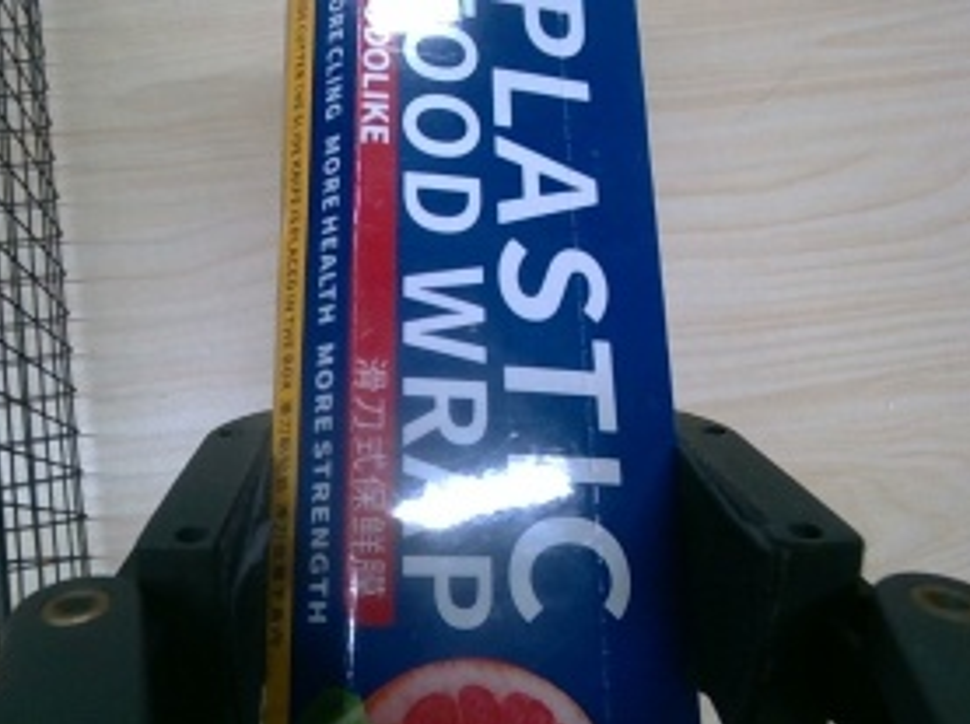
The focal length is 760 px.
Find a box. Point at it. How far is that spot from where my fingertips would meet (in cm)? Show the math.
Where the fingertips would meet: at (457, 470), depth ~ 11.4 cm
Box: at (481, 701), depth ~ 7.9 cm
Forward = object depth - fingertip depth = 7.9 - 11.4 = -3.5 cm
Right of the fingertips ~ 0.0 cm
Down from the fingertips ~ 2.2 cm
Distance = sqrt(forward**2 + right**2 + down**2) = sqrt((-3.5)**2 + 0.0**2 + 2.2**2) = 4.1 cm
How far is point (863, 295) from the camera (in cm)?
27.8
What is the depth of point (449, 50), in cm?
10.1
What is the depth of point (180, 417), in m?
0.244
